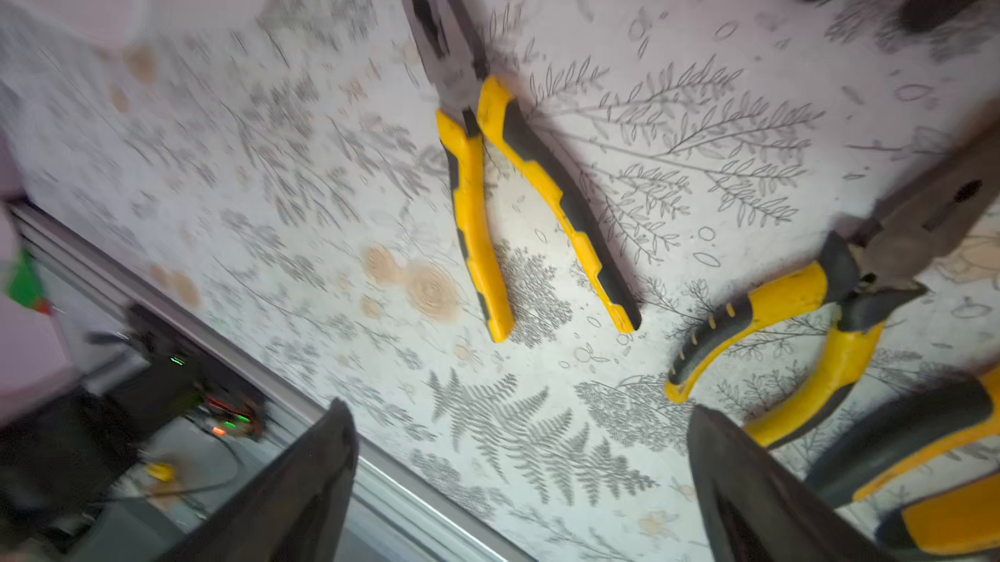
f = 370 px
**Question:** What depth would a depth sensor at the camera report for the yellow-handled pliers at <480, 109>, in inches? Answer in a sentence.
**Answer:** The estimated depth of the yellow-handled pliers at <480, 109> from the camera is 6.4 inches.

**Question:** Tell me whether the yellow-and-black pliers at <863, 271> is above or below the gripper axis in the wrist view, and how far. I need it in inches. Answer in a sentence.
**Answer:** The TCP, moving up or down in the tool frame to center on the yellow-and-black pliers at <863, 271>, needs to go 0.6 inches up.

**Question:** How far left or right should I steer the arm to line up with the yellow-handled pliers at <480, 109>, in inches? Answer in a sentence.
**Answer:** The side offset from the fingertips to the yellow-handled pliers at <480, 109> works out to 0.7 inches to the left.

**Question:** The yellow-and-black pliers at <863, 271>, left or right of the fingertips, and how much, in inches? Answer in a sentence.
**Answer:** The left-right offset of the yellow-and-black pliers at <863, 271> with respect to the end effector is 4.9 inches to the right.

